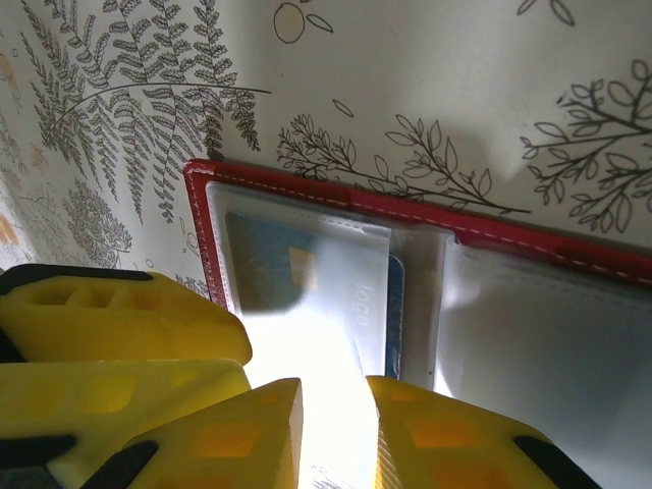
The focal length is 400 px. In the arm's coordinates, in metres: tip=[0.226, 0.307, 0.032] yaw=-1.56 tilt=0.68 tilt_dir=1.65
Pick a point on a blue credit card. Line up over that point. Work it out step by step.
Blue credit card: pixel (397, 270)
Where the gripper would land: (369, 358)
Offset right in the image ~ 0.006 m
Offset up in the image ~ 0.029 m
Image right, in the arm's axes = (cos(yaw), sin(yaw)) = (cos(-1.56), sin(-1.56)) = (0.011, -1.000)
Image up, in the arm's axes = (-sin(yaw), cos(yaw)) = (1.000, 0.011)
Move = offset right * image right + offset up * image up = 0.006 * (0.011, -1.000) + 0.029 * (1.000, 0.011) = (0.029, -0.006) m
Target = tip + move = (0.226, 0.307) + (0.029, -0.006) = (0.255, 0.301) m
Distance to move = sqrt(0.029**2 + (-0.006)**2) = 0.030 m
Lined up before moving (within 0.02 m)? 0.030 >= 0.02, so no
